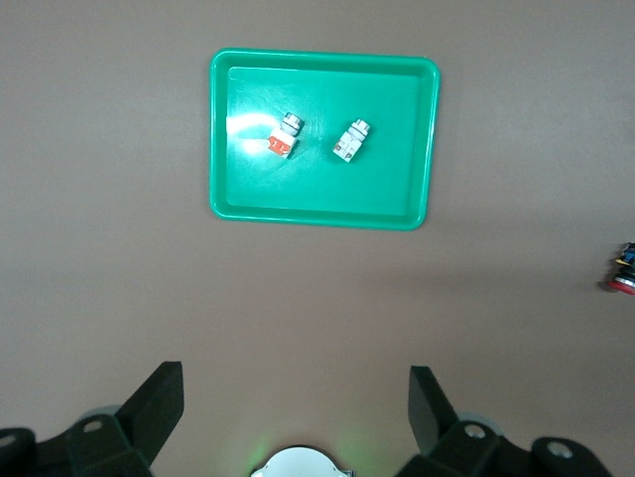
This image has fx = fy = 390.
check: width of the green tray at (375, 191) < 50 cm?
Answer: Yes
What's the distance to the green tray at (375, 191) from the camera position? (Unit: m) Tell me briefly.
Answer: The green tray at (375, 191) lies at roughly 0.616 m from the camera.
